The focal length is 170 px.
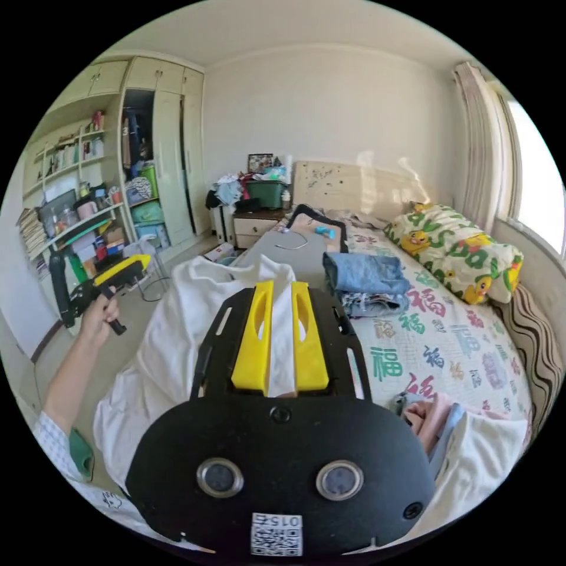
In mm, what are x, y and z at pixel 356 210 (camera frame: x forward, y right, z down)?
(1829, 964, -949)

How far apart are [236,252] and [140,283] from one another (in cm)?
141.8

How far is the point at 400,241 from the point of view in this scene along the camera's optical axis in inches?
46.99

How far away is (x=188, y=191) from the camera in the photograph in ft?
7.23

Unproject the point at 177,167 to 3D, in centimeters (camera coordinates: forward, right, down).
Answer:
(185.9, -158.2, -182.0)

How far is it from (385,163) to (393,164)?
0.11 meters

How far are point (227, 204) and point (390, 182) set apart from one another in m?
2.20

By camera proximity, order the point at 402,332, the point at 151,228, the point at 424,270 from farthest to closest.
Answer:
1. the point at 151,228
2. the point at 424,270
3. the point at 402,332

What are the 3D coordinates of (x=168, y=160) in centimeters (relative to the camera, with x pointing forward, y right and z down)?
(167.1, -164.3, -184.4)

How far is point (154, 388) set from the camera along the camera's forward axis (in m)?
0.33

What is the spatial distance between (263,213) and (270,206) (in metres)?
0.16

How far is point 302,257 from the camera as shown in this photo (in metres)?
1.02

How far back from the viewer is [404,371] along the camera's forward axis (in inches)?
15.45

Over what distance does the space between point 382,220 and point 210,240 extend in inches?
109.18

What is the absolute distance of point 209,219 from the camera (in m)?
2.81

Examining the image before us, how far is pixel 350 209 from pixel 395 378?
80.40 inches

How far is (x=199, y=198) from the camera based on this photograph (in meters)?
2.44

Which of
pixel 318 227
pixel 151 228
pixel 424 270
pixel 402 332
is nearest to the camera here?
pixel 402 332

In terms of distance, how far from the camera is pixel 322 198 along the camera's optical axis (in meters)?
2.03

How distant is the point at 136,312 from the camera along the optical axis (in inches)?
55.17

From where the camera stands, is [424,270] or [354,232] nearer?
[424,270]

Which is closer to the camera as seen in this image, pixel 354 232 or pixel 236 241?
pixel 354 232
